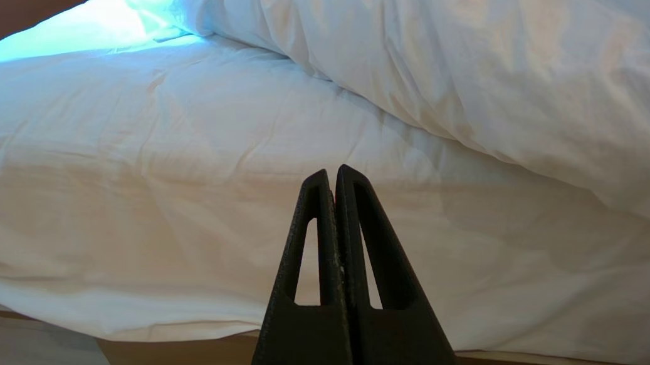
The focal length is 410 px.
How far into the scene is the duvet near (459, 63), counting from the camera (centimeters)?
=> About 31.3cm.
what's the gap in depth from the surface at (397, 148) to the surface at (115, 278)
Use centimeters.
=> About 10.8cm.
Tell me the distance between the camera and the surface at (528, 310). Use centimeters.
=> About 43.6cm.
Distance, the duvet near (459, 63) to the surface at (519, 270) (centimeters)?
=> About 22.4cm.
